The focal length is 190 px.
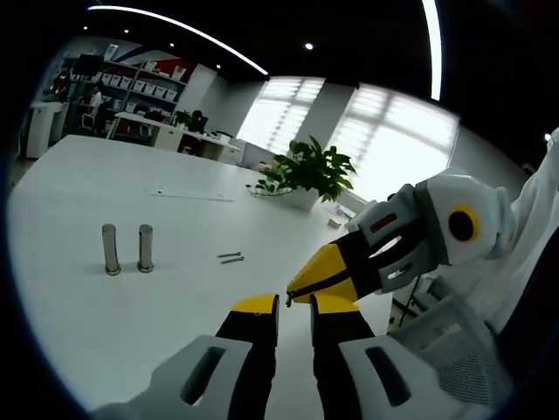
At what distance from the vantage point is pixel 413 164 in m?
1.993

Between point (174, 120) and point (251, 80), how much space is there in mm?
2593

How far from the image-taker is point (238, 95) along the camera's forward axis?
13.893 ft

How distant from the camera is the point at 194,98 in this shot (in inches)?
153.90

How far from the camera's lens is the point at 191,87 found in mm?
3675

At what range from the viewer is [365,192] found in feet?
7.743

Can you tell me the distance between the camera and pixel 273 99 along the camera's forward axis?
11.501 ft

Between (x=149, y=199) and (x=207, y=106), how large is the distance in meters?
5.574

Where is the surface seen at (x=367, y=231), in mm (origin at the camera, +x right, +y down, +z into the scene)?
(57, 13, 129)

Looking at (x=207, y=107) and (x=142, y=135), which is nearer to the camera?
(x=142, y=135)

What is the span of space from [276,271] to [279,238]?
0.158 m

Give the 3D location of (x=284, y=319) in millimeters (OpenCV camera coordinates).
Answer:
(-11, 157, 242)

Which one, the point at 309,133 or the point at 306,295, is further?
the point at 309,133

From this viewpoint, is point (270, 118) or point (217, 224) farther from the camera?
point (270, 118)

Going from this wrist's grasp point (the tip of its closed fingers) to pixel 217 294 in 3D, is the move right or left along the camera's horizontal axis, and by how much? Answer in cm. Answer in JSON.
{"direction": "left", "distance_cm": 10.8}

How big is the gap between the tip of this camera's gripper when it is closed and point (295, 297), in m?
0.011

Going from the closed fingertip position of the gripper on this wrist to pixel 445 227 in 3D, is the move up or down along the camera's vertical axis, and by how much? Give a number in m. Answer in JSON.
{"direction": "up", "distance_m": 0.048}

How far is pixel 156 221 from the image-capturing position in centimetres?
29.3

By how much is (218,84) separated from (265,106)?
2283mm

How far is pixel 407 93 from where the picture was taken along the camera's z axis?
193.7 cm

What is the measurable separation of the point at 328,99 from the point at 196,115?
258.3cm

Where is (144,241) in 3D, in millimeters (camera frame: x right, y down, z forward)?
(-180, 34, 172)

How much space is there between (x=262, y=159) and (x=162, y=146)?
1746mm

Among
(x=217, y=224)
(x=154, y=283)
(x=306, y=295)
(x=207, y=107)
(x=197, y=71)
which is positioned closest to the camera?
(x=306, y=295)

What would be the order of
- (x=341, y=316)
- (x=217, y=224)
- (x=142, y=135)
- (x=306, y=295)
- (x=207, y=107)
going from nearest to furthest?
(x=341, y=316)
(x=306, y=295)
(x=217, y=224)
(x=142, y=135)
(x=207, y=107)

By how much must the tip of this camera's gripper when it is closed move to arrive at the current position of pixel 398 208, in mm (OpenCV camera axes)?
(83, -62, 15)

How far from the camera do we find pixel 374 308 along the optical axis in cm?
36.2
